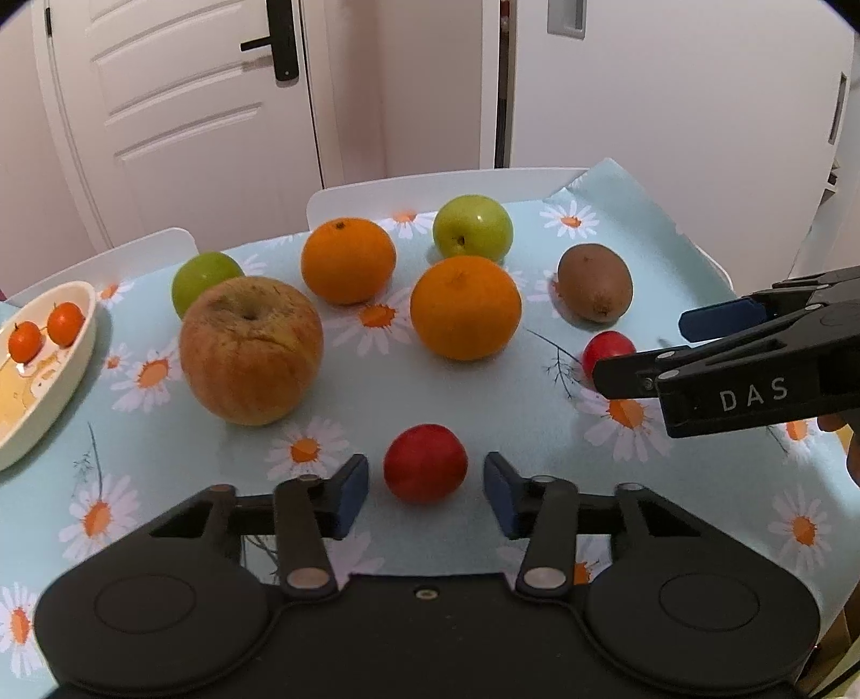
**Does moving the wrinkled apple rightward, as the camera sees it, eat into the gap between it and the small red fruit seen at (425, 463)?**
Yes

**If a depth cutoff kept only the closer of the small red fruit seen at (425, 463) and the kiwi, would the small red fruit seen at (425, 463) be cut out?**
No

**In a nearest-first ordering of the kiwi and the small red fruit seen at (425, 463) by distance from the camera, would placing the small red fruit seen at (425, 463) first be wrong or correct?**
Correct

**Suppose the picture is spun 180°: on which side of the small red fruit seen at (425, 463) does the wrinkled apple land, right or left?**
Right

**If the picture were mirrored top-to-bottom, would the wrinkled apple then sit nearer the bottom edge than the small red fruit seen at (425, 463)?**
Yes

